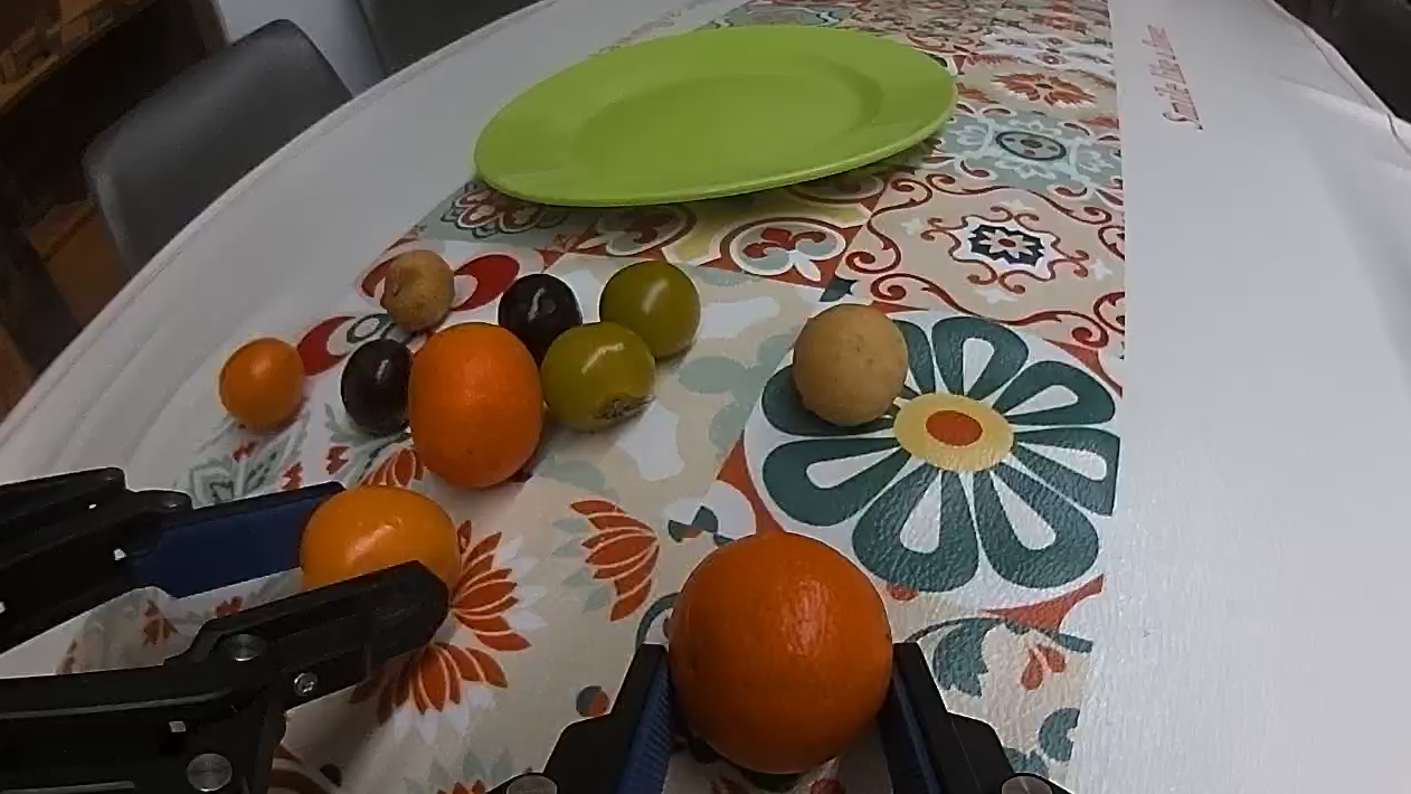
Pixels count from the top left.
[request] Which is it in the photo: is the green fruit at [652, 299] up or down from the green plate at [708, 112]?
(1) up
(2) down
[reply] (2) down
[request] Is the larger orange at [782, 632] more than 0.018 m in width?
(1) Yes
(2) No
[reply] (1) Yes
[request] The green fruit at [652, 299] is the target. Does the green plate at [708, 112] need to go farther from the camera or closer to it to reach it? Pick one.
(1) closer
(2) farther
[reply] (1) closer
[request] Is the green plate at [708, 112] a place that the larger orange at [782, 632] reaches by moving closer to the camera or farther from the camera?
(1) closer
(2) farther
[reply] (2) farther
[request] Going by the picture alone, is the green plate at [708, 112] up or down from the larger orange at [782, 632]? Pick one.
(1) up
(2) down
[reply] (1) up
